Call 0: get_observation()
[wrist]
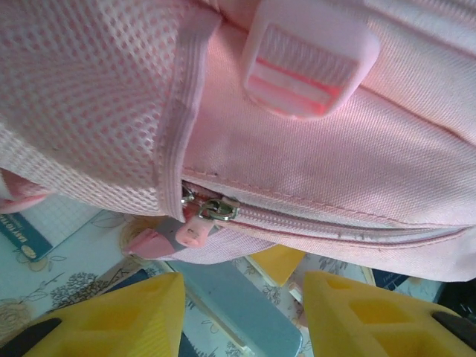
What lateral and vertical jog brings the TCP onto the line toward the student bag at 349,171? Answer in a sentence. Go 3.8 cm right and 2.9 cm up.
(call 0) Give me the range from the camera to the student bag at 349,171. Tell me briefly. 10.4 cm.
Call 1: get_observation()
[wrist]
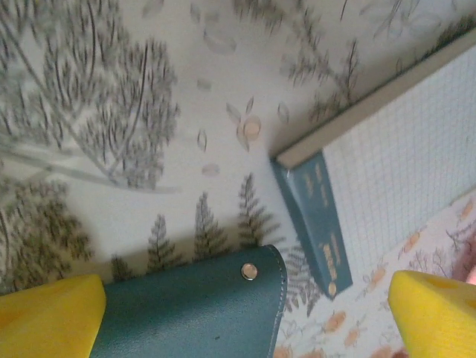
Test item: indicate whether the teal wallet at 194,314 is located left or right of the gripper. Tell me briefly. Looks like left.
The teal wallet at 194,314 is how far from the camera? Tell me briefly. Around 10.5 cm.
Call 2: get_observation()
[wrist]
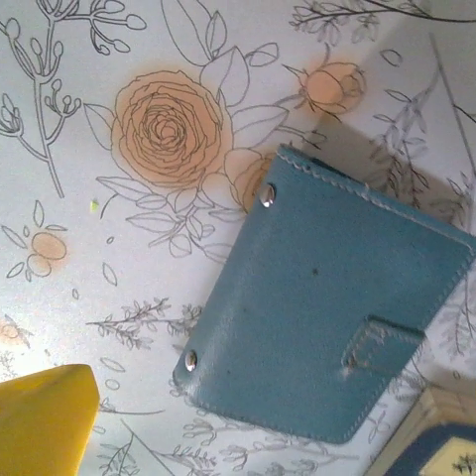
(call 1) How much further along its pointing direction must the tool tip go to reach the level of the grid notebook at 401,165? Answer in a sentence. The grid notebook at 401,165 is 5.8 cm ahead.
